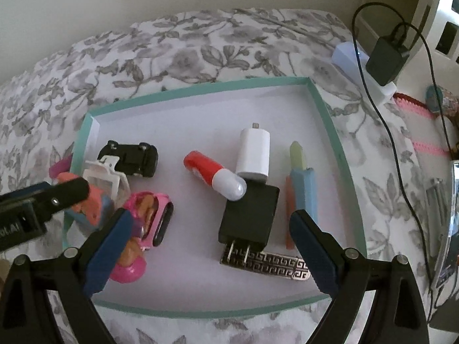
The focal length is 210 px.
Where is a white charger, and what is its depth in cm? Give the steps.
Position in the image: (254, 153)
Opposite edges: (239, 150), (269, 154)
Size in the image = √((269 − 239)² + (154 − 150)²) = 30 px
Physical size ≈ 2.6 cm
Distance = focal length × physical size / size in the image = 210 × 2.6 / 30 = 18.2 cm
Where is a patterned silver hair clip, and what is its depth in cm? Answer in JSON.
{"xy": [272, 263], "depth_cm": 15.0}
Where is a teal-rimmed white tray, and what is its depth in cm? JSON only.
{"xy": [321, 103], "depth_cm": 20.2}
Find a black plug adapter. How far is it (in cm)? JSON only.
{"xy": [250, 213], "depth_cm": 15.3}
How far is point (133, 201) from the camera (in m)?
0.159
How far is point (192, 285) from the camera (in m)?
0.161
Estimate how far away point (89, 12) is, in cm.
39.3
